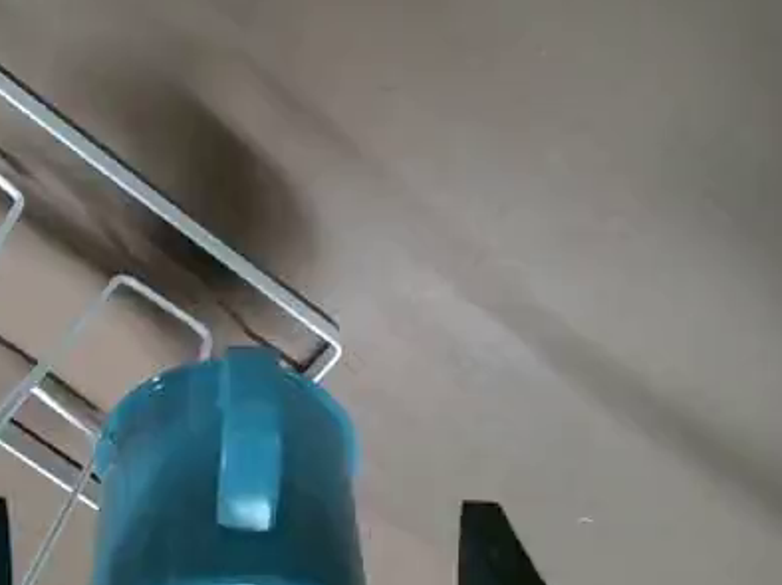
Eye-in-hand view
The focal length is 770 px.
**Question:** Suppose the picture is rotated 270 degrees counterclockwise. Is the blue cup at column 229, row 552 then in the bottom or top half?
**Answer:** top

**Question:** Suppose the image is mirrored across its vertical midline. Is the blue cup at column 229, row 552 then left or right of centre?
**Answer:** right

**Question:** To push the cup rack at column 102, row 161 off the nearer of the photo's left and right edges, which side of it do I poke, right or left?
**Answer:** right

